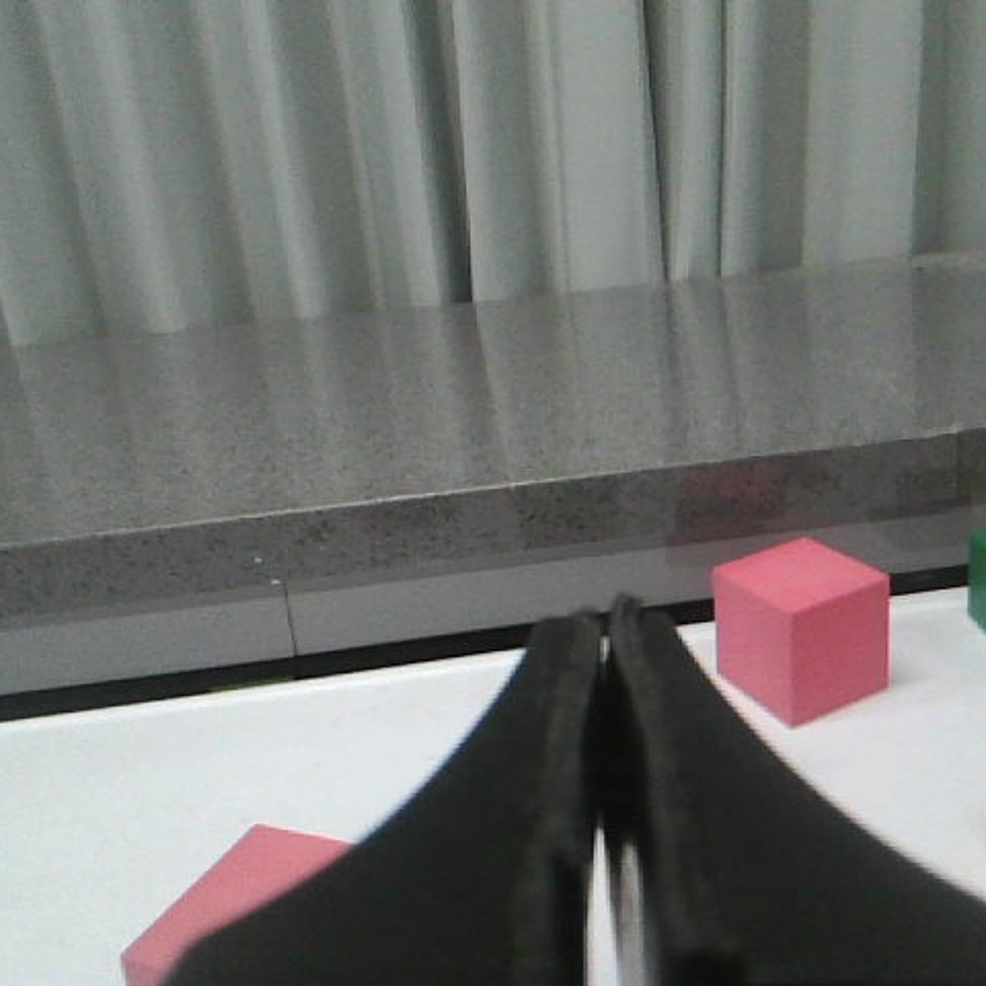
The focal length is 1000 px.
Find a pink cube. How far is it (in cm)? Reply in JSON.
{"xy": [798, 607], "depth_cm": 45.5}
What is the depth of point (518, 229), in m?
1.133
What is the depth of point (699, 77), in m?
1.074
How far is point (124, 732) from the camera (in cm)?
51.4
